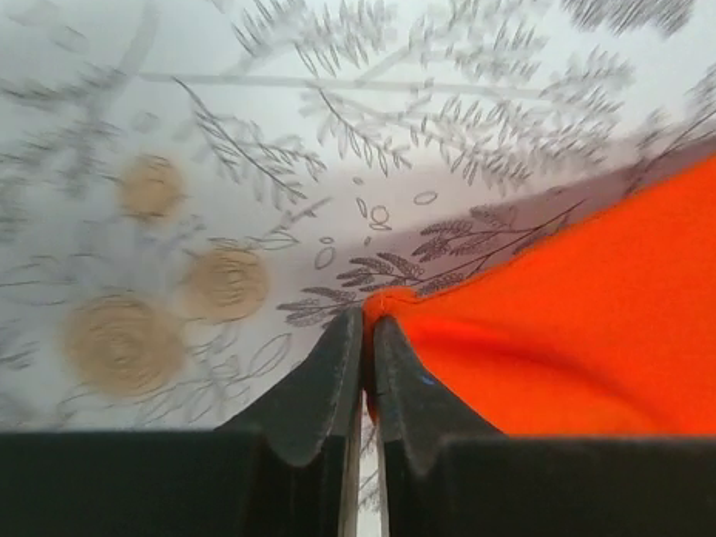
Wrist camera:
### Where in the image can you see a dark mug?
I can't find the dark mug in this picture.

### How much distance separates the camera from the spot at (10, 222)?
18.7 cm

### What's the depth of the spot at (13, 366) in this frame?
20.3 cm

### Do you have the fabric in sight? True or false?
True

